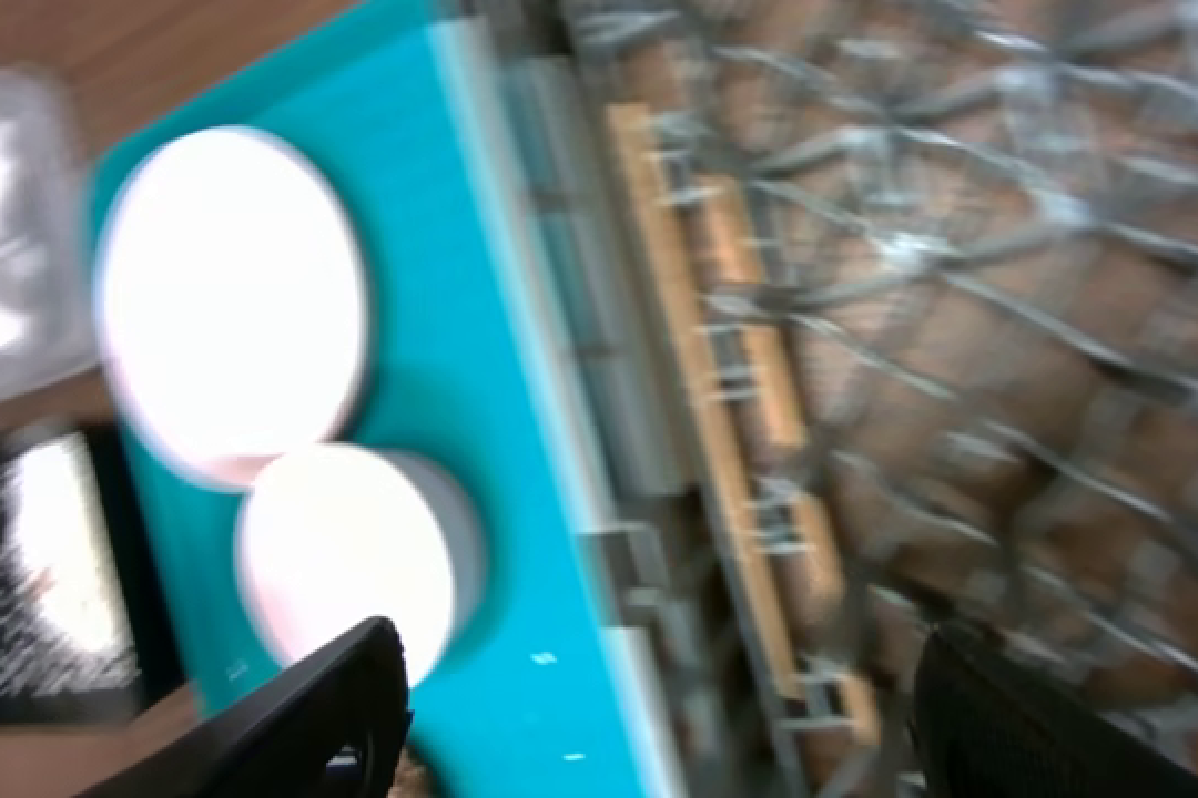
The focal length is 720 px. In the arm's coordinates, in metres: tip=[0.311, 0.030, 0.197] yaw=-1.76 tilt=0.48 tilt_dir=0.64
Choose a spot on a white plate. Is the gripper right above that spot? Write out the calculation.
White plate: at (231, 291)
Spot straight below the gripper: (842, 432)
Gap right in the image ≈ -0.328 m
Gap up in the image ≈ 0.056 m
Image right, in the arm's axes = (cos(yaw), sin(yaw)) = (cos(-1.76), sin(-1.76)) = (-0.188, -0.982)
Image up, in the arm's axes = (-sin(yaw), cos(yaw)) = (0.982, -0.188)
Move = gap right × image right + gap up × image up = -0.328 × (-0.188, -0.982) + 0.056 × (0.982, -0.188) = (0.117, 0.312) m
New position = tip + move = (0.311, 0.030) + (0.117, 0.312) = (0.428, 0.342) m
Distance to move = √(0.117² + 0.312²) = 0.333 m
Lined up (within 0.02 m)? 0.333 ≥ 0.02, so no
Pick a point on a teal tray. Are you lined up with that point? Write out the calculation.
Teal tray: at (364, 91)
Spot straight below the gripper: (842, 432)
Gap right in the image ≈ -0.233 m
Gap up in the image ≈ 0.152 m
Image right, in the arm's axes = (cos(yaw), sin(yaw)) = (cos(-1.76), sin(-1.76)) = (-0.188, -0.982)
Image up, in the arm's axes = (-sin(yaw), cos(yaw)) = (0.982, -0.188)
Move = gap right × image right + gap up × image up = -0.233 × (-0.188, -0.982) + 0.152 × (0.982, -0.188) = (0.193, 0.200) m
New position = tip + move = (0.311, 0.030) + (0.193, 0.200) = (0.504, 0.230) m
Distance to move = √(0.193² + 0.200²) = 0.278 m
Lined up (within 0.02 m)? 0.278 ≥ 0.02, so no
